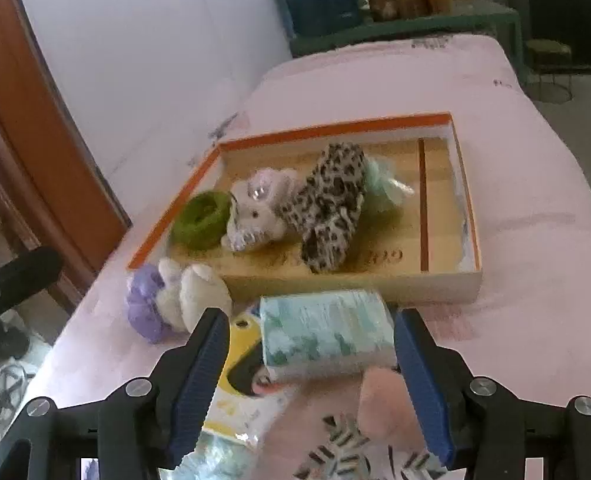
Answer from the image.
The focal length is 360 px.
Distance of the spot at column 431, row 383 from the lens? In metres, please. 0.079 metres.
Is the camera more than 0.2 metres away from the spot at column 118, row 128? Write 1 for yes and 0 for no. 1
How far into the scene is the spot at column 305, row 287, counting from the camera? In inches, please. 10.0 inches.
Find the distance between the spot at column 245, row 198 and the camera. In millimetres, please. 342 millimetres.
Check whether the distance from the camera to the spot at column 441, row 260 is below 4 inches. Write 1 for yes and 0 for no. 0
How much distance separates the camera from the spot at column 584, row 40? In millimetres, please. 1428 millimetres.
